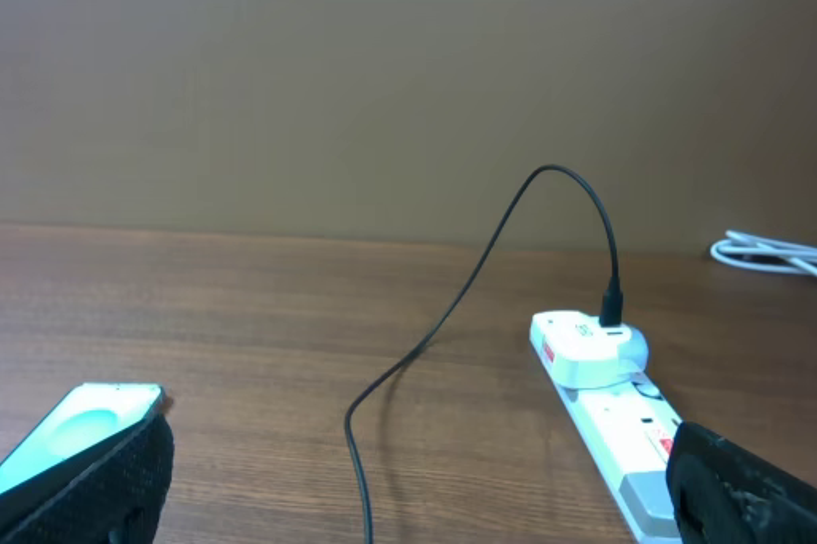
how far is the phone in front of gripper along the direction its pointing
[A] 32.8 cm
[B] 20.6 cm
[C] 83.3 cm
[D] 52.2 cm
B
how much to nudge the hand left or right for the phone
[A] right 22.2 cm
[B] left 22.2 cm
B
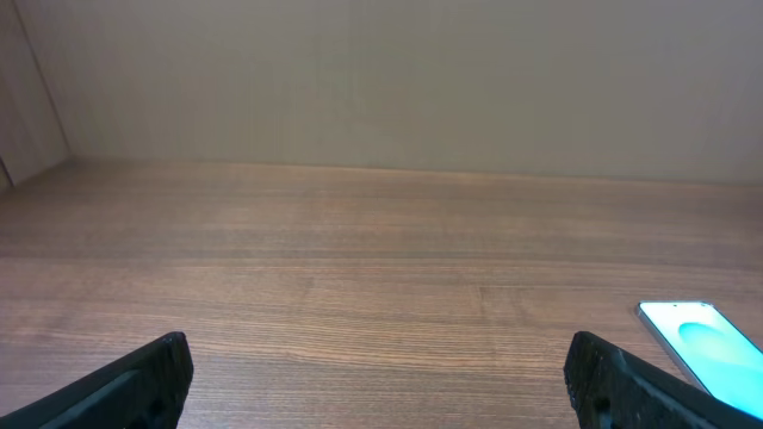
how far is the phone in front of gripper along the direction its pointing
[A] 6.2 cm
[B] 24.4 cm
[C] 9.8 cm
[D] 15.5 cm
D
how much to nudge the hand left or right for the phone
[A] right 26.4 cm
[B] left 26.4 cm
A
